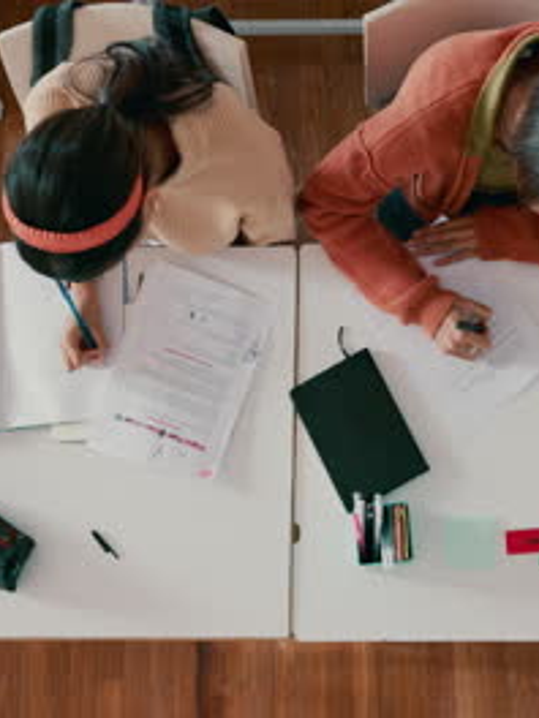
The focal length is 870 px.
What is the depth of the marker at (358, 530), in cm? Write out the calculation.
Opposite edges: (360, 493), (358, 558)
True size across the line of sight ≈ 9.6 cm
Apparent size = √((360 - 358)² + (558 - 493)²) = 65 px
Depth = focal length × true size / apparent size = 870 × 9.6 / 65 = 128.5 cm
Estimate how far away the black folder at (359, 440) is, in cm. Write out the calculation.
Opposite edges: (328, 366), (390, 493)
True size across the line of sight ≈ 21.5 cm
Apparent size = √((390 - 328)² + (493 - 366)²) = 141 px
Depth = focal length × true size / apparent size = 870 × 21.5 / 141 = 132.7 cm
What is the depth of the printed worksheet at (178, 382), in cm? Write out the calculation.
Opposite edges: (214, 275), (146, 462)
True size across the line of sight ≈ 30.6 cm
Apparent size = √((214 - 146)² + (462 - 275)²) = 199 px
Depth = focal length × true size / apparent size = 870 × 30.6 / 199 = 133.8 cm
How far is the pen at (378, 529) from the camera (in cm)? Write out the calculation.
Opposite edges: (377, 494), (376, 565)
True size across the line of sight ≈ 10.3 cm
Apparent size = √((377 - 376)² + (565 - 494)²) = 71 px
Depth = focal length × true size / apparent size = 870 × 10.3 / 71 = 126.2 cm
